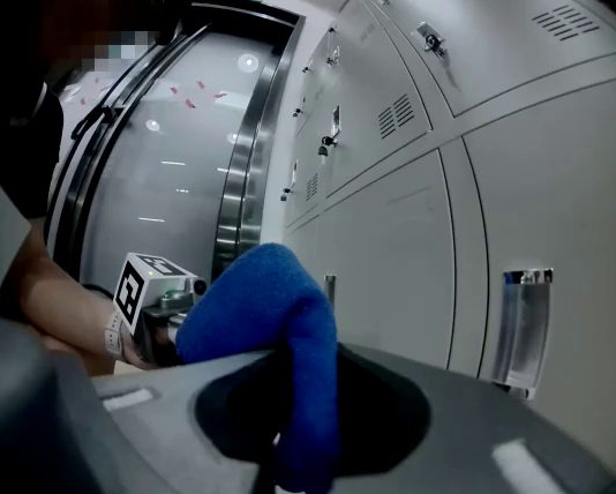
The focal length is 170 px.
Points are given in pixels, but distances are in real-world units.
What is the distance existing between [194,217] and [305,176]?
1.680ft

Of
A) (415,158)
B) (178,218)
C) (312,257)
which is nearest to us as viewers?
(415,158)

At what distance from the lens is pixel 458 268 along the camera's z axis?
0.135 m

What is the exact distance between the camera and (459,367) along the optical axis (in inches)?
4.30

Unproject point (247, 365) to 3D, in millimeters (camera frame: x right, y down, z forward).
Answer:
(-26, 49, 62)

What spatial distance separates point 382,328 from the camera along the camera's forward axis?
8.13 inches

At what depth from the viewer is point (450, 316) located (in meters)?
0.132

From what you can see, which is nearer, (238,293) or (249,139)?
(238,293)

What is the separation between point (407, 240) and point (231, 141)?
943mm

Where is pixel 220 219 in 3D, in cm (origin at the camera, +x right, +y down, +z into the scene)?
(-35.5, -11.3, 67.1)

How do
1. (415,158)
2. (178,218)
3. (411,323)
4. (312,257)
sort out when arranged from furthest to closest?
(178,218)
(312,257)
(415,158)
(411,323)

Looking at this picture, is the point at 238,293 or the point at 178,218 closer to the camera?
the point at 238,293

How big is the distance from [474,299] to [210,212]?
851mm

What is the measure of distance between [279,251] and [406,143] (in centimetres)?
24.3

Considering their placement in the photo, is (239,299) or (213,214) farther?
(213,214)

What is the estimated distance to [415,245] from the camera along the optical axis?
18.4cm

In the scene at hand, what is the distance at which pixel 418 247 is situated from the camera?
18.1cm

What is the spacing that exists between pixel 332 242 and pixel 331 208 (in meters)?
0.080

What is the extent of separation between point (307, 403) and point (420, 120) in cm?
32.0

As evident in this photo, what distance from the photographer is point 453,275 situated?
138 millimetres

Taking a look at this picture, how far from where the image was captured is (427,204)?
175mm

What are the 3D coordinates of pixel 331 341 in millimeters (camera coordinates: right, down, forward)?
(12, 48, 81)

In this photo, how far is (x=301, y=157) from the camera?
2.068ft
